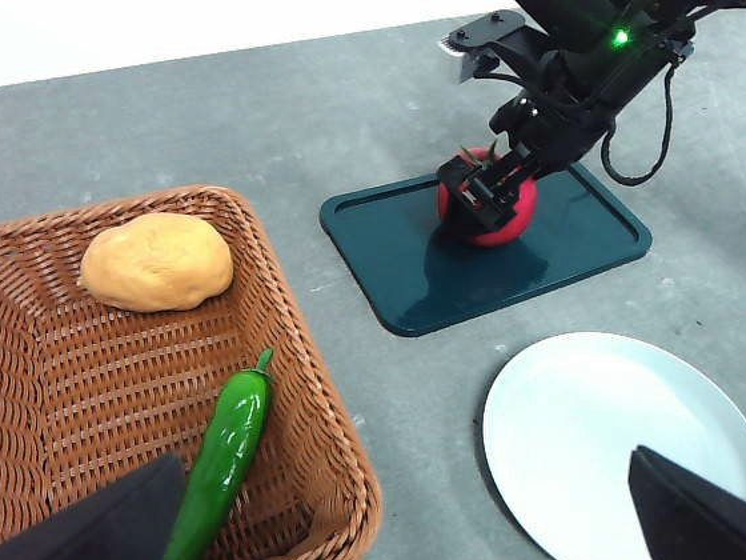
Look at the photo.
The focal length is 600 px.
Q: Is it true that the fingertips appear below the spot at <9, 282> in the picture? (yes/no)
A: Yes
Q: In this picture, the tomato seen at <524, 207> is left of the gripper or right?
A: Right
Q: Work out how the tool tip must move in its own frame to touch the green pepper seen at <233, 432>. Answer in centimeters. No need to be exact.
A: 10 cm left, 11 cm down, 20 cm forward
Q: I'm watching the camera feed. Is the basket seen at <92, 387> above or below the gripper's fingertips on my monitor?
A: Above
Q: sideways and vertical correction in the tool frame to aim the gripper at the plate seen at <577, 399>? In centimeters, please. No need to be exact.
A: 12 cm right, 13 cm down
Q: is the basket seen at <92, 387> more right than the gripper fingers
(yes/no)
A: No
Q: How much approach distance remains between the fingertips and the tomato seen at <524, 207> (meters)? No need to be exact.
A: 0.39 m
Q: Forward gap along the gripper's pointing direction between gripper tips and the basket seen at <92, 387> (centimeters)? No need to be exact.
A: 25 cm
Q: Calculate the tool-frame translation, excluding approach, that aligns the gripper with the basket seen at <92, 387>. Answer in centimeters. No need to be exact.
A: 20 cm left, 11 cm down
